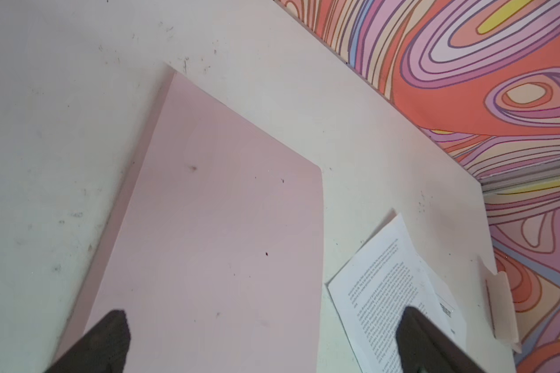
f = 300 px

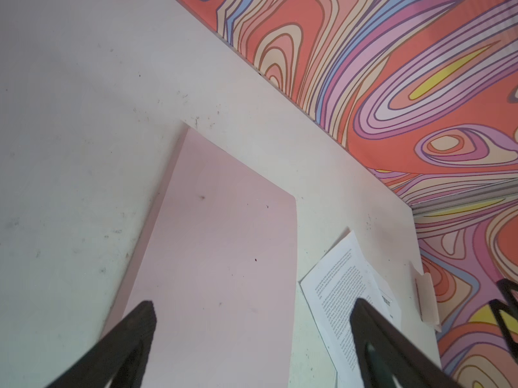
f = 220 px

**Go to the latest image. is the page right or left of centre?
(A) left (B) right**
B

